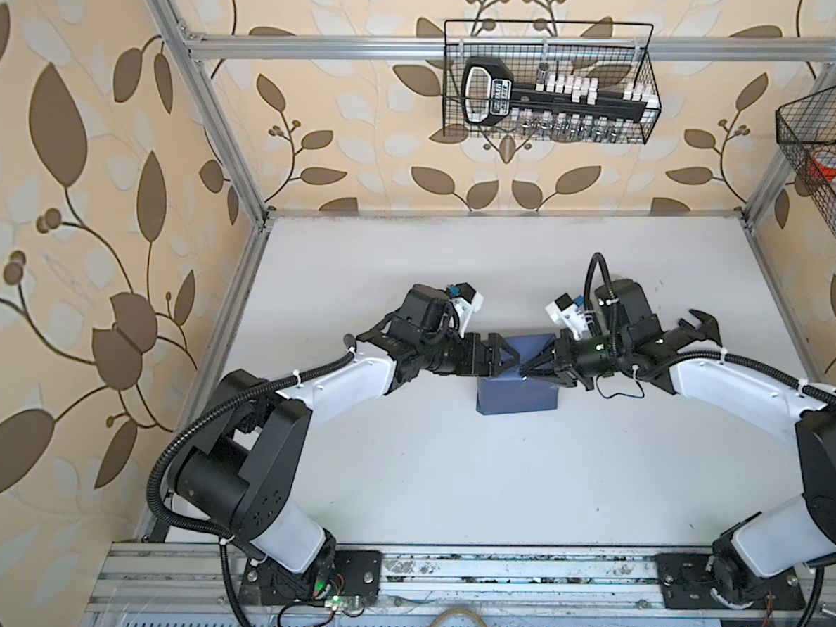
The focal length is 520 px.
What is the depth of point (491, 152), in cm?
113.2
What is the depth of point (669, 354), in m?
0.636
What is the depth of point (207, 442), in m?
0.470
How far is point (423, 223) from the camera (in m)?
1.213
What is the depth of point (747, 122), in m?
1.062
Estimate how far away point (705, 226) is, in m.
1.210
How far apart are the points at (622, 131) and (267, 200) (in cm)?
84.2
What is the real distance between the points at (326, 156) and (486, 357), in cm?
62.0
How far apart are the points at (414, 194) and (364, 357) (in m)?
0.658
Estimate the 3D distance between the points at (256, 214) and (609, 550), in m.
1.022
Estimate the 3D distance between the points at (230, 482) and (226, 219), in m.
0.829
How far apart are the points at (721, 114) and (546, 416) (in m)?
0.701
